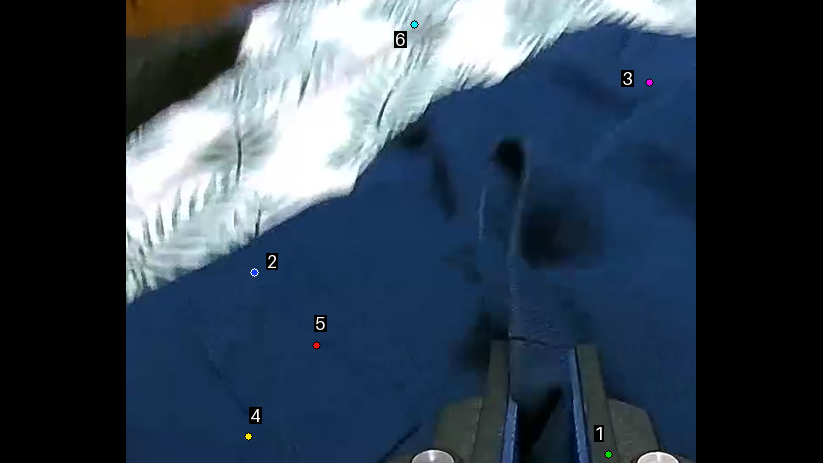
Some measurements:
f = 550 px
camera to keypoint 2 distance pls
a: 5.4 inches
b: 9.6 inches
b: 9.6 inches
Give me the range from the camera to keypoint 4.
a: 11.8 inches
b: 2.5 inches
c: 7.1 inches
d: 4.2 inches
c: 7.1 inches
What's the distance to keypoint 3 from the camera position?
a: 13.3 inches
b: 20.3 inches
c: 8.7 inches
a: 13.3 inches
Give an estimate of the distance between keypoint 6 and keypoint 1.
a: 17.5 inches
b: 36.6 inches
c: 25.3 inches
a: 17.5 inches
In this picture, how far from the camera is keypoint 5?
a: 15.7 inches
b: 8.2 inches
b: 8.2 inches
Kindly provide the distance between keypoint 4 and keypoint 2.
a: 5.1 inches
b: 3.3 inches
b: 3.3 inches
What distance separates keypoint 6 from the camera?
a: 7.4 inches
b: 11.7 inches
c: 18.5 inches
c: 18.5 inches
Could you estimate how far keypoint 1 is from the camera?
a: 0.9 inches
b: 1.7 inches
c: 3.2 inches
c: 3.2 inches
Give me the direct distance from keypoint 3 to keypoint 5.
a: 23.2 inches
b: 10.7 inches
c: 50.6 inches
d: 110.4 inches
b: 10.7 inches
